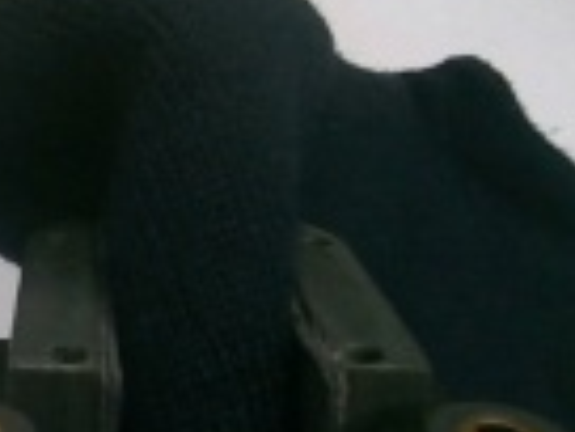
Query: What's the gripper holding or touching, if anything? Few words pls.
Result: dark navy fabric
Query: Tell me how far into the scene the surface at (188, 357) sits, measured from the camera.
Result: About 8cm from the camera.
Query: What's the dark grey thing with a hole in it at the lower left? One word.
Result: Jaw
Query: Say the depth of the knit at (183, 158).
Result: Approximately 9cm.
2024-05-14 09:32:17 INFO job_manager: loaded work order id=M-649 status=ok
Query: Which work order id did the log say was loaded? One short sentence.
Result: The log shows work order M-649 was loaded.
Query: Guess how far the surface at (378, 387) is from the lens.
Result: It's 8cm away.
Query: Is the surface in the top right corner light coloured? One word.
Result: Yes
Query: distance between the knit at (183, 158) and the surface at (188, 357)?
Result: Looks like 2cm.
